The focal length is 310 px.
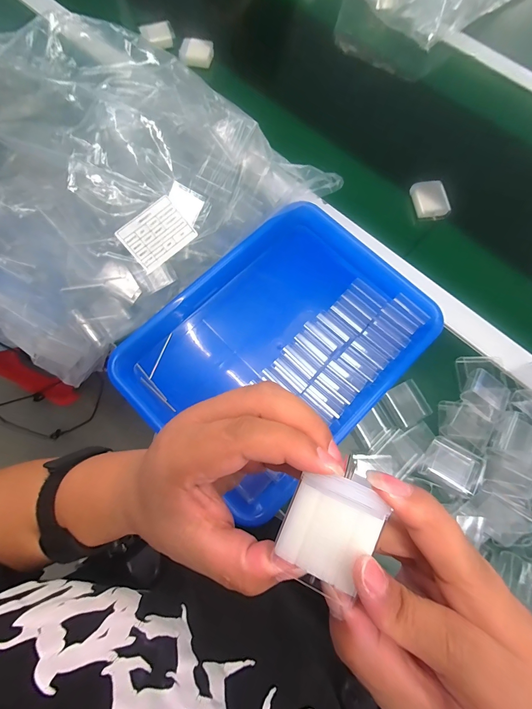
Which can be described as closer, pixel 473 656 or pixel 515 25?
pixel 473 656

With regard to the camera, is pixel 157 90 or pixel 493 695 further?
pixel 157 90

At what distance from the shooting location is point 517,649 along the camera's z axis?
12.3 cm

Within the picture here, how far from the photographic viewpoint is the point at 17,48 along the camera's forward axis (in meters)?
0.437

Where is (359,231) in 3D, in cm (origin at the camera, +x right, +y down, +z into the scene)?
(12.5, -16.6, 42.3)

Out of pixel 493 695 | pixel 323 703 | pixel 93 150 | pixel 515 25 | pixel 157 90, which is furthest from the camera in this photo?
pixel 515 25

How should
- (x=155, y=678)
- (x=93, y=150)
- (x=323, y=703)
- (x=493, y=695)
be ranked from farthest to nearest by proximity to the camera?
(x=93, y=150), (x=323, y=703), (x=155, y=678), (x=493, y=695)

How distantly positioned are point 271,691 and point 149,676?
0.311 feet

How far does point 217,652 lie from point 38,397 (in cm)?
93.5

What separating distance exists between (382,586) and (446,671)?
1.22 inches

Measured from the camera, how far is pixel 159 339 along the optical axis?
14.85 inches

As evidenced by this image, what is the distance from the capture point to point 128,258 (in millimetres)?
326

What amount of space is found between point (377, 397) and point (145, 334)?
27.2 cm

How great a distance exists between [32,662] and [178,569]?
125mm

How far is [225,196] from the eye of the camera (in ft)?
1.159

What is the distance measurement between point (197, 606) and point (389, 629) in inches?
7.34

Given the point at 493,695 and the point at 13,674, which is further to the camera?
the point at 13,674

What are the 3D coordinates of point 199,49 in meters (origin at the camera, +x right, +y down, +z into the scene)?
(-0.104, -0.481, 0.496)

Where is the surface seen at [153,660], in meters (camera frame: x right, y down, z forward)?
(-0.068, 0.185, 0.190)

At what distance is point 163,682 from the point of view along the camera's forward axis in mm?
183

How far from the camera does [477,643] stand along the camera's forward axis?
11.7cm

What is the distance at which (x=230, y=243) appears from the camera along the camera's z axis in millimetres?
388

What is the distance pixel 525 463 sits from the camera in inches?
12.79
